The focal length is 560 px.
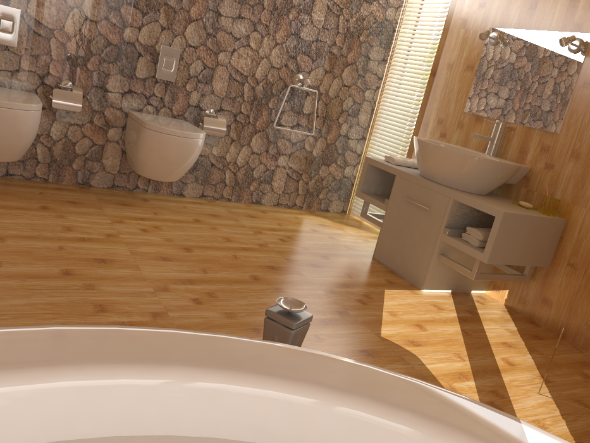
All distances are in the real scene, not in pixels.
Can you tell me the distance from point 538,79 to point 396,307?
1.53 metres

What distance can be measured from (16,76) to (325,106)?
78.9 inches

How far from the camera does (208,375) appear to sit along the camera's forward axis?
1.49 ft

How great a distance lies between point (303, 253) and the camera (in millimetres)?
3205

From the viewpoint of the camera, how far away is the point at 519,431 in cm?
48

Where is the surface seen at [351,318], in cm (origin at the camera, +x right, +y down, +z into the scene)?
(25, 42, 245)

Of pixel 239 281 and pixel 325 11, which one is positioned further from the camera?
pixel 325 11

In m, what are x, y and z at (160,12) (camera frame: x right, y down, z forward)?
(-0.80, -1.23, 3.31)

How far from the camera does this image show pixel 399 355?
2.21 m

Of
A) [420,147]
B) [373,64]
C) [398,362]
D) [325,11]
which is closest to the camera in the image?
[398,362]

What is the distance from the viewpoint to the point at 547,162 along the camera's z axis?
302cm

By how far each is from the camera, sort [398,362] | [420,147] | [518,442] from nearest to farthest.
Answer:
[518,442], [398,362], [420,147]

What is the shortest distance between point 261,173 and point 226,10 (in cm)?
111

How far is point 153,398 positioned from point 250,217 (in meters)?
3.26

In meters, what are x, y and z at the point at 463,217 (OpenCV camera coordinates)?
(0.90, -0.02, 3.00)

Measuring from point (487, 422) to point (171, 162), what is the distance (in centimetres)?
287

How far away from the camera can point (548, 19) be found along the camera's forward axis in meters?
3.08

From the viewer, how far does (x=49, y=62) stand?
3.12 metres

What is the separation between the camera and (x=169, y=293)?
7.38 ft

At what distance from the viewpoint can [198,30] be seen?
3449 millimetres

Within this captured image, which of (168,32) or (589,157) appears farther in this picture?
(168,32)

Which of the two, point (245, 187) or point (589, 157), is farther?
point (245, 187)

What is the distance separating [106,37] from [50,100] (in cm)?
48
